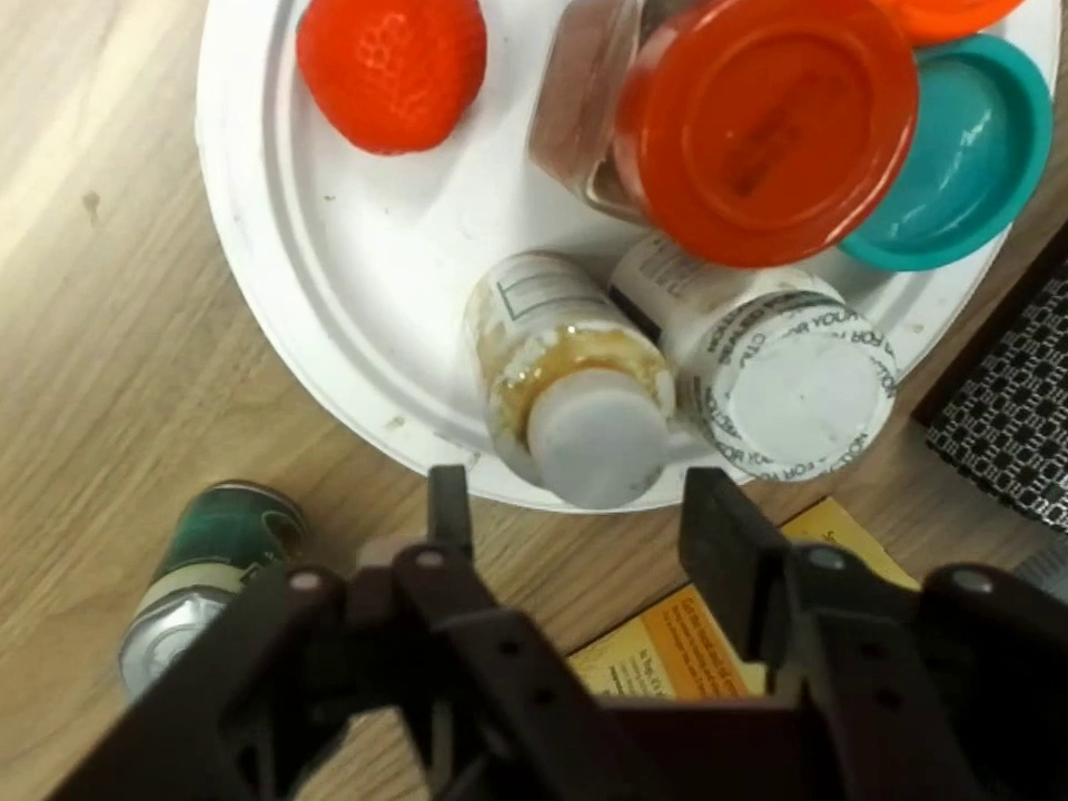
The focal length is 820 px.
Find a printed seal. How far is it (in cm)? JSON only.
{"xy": [757, 346], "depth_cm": 16.5}
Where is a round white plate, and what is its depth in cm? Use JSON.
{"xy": [383, 257], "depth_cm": 23.8}
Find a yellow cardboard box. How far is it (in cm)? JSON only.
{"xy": [671, 658], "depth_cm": 26.6}
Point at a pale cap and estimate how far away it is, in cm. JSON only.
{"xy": [601, 441], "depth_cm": 15.8}
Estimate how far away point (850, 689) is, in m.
0.090
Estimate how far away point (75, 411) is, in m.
0.256
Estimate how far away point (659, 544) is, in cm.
28.2
